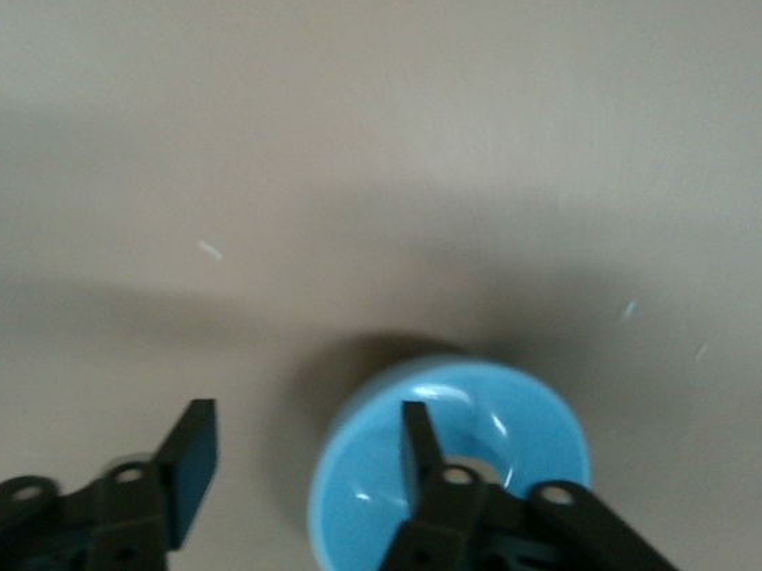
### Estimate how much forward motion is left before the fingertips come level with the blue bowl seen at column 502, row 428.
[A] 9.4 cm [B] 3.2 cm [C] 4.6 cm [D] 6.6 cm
[A]

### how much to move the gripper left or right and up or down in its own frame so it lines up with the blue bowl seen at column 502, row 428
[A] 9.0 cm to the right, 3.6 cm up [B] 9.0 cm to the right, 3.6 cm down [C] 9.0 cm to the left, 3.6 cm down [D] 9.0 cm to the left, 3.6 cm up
[B]

